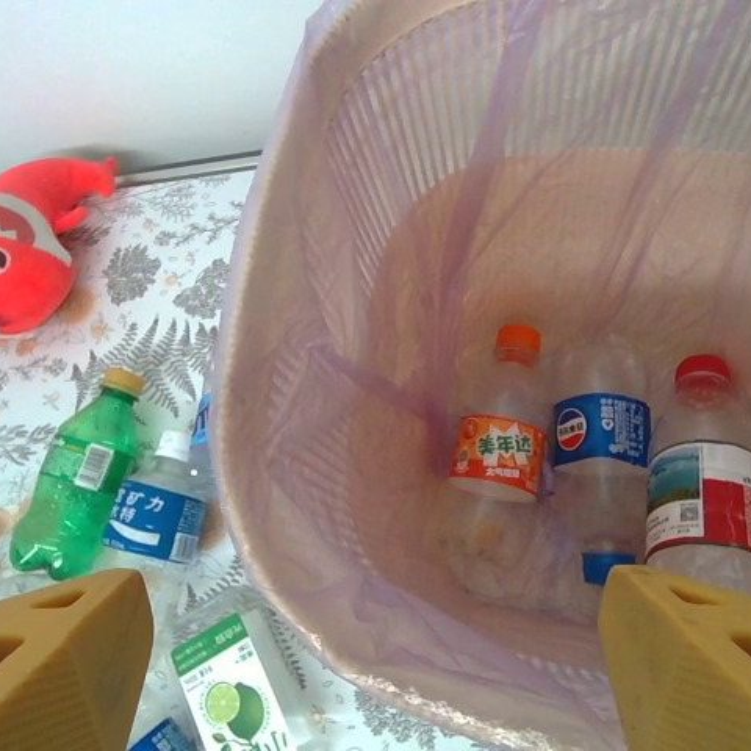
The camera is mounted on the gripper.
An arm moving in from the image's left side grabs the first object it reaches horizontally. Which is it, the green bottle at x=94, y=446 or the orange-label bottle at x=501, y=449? The green bottle.
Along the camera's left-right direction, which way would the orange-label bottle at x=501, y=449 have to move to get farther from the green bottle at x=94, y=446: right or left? Right.
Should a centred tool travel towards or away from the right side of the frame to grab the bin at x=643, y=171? Towards.
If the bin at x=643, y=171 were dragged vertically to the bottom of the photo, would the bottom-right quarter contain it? Yes.
